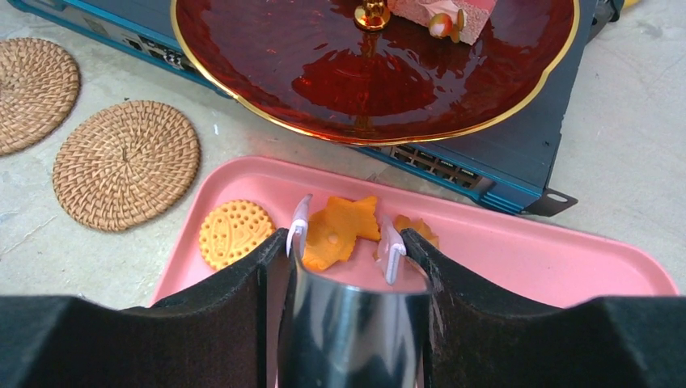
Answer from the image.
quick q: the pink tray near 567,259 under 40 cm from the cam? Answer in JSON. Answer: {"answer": true}
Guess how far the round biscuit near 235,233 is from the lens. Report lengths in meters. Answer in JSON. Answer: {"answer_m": 0.219}
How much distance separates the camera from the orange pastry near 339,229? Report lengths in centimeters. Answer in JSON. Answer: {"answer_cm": 21.6}
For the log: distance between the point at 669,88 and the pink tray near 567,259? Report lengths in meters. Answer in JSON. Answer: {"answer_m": 0.181}
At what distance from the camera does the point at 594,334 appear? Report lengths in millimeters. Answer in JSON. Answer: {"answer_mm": 38}
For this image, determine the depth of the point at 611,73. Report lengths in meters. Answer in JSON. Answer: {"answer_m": 0.284}
